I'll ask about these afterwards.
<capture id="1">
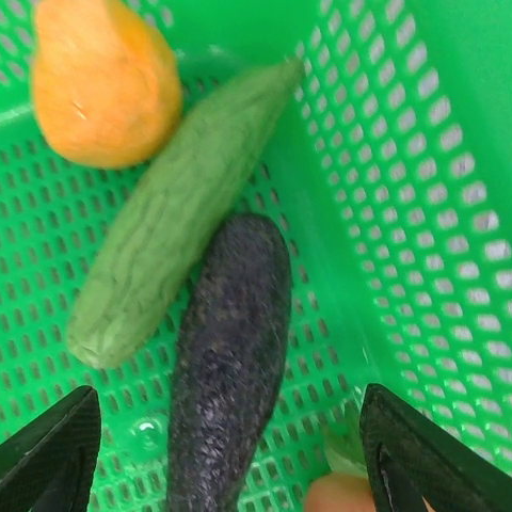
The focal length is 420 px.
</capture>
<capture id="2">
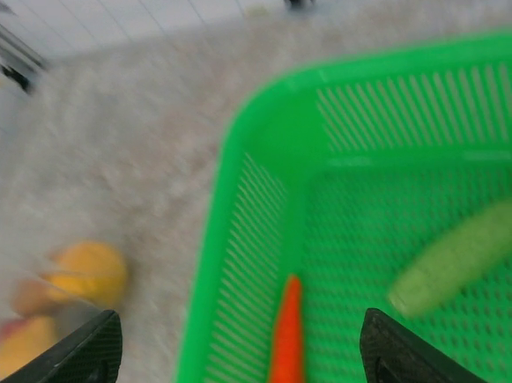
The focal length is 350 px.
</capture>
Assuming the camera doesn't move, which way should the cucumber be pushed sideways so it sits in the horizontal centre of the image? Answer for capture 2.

Left.

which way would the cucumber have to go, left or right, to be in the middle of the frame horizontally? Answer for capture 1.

Right.

